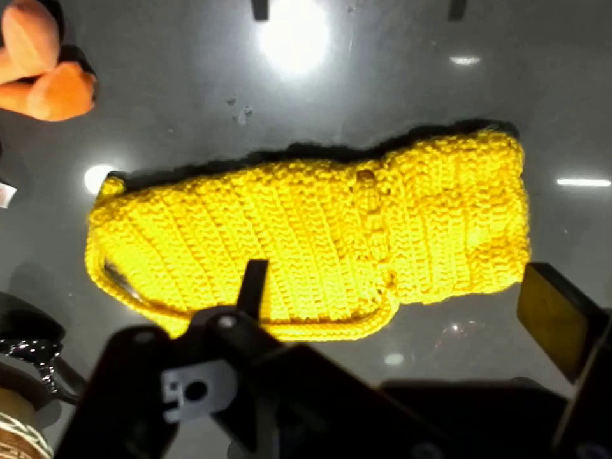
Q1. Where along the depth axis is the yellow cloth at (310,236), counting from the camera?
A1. Estimated at 31.2 cm.

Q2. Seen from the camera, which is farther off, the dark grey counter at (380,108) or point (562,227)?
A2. Probably point (562,227).

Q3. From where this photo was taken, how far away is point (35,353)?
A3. Roughly 41.2 cm from the viewpoint.

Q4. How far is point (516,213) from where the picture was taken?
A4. 30.2 cm from the camera.

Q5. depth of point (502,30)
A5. Somewhere near 25.4 cm.

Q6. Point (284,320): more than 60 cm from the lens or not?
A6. no

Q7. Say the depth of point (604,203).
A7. Close to 33.4 cm.

